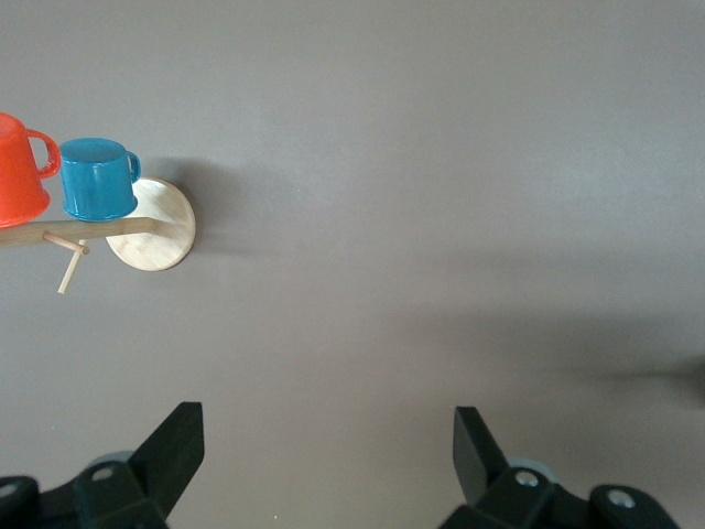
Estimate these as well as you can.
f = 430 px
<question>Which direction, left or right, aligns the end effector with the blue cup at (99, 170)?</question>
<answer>left</answer>
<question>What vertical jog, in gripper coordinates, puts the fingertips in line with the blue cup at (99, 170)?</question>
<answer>up: 14.1 cm</answer>
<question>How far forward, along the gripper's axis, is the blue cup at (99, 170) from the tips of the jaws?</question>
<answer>about 29.2 cm</answer>
